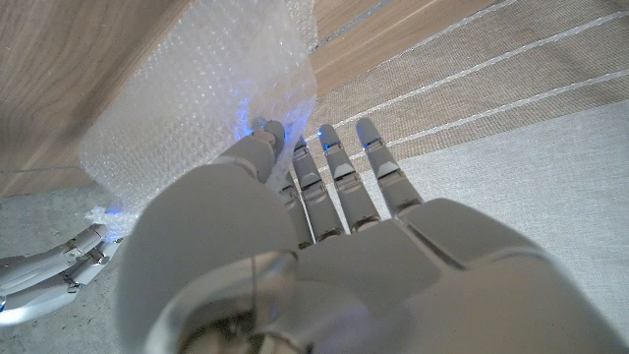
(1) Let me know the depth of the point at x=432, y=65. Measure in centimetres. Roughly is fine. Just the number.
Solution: 58
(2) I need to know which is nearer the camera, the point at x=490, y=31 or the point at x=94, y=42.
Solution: point at x=94, y=42
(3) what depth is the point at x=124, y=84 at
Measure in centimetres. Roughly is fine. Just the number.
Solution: 33
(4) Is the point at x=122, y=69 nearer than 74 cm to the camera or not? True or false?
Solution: true
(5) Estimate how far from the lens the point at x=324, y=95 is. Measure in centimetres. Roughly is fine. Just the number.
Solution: 71
